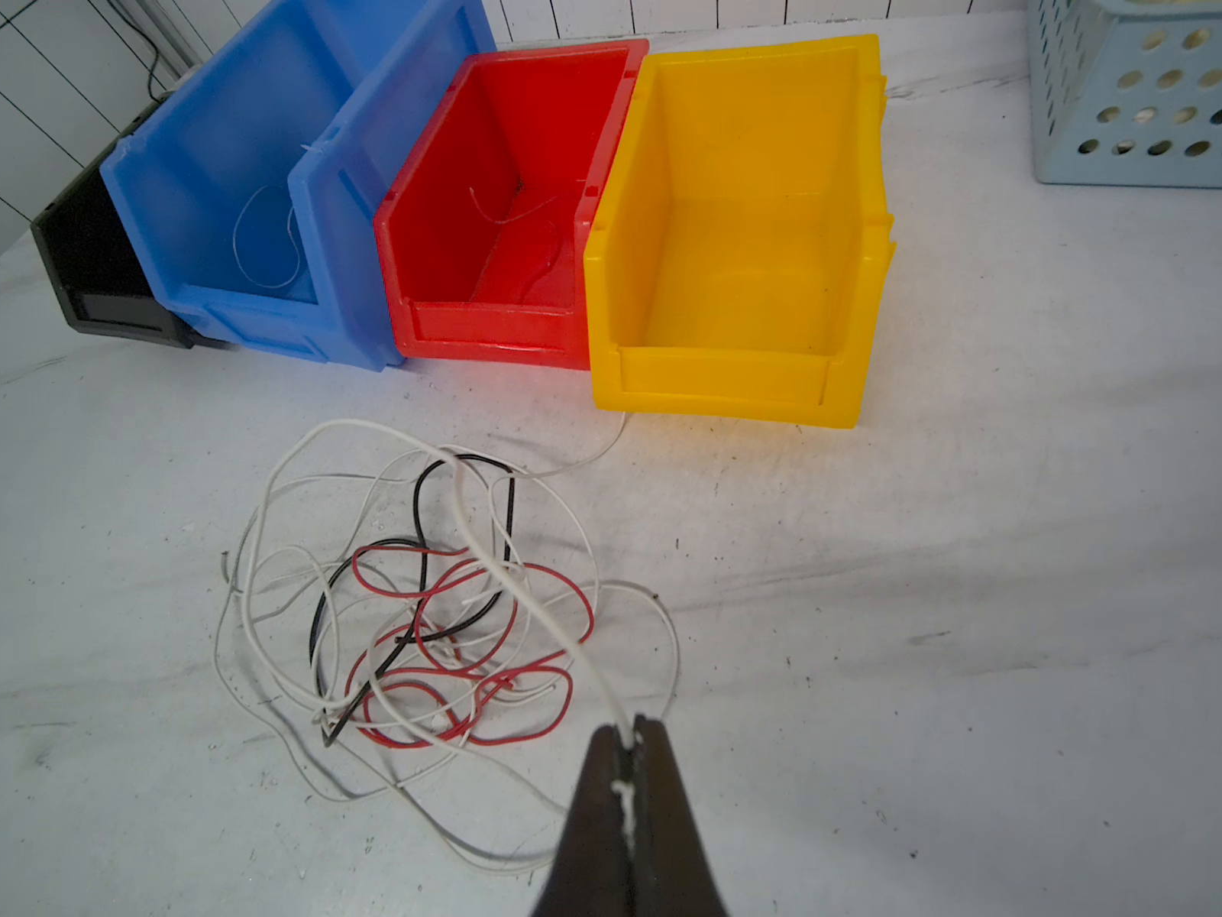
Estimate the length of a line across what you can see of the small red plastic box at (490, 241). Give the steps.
Real size ≈ 18.5 cm
Endpoints: (469, 358), (526, 51)
Size in pixels = sqrt((526 - 469)^2 + (358 - 51)^2) = 312 px
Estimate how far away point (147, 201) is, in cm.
29.2
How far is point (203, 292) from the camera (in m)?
0.31
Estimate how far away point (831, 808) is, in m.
0.19
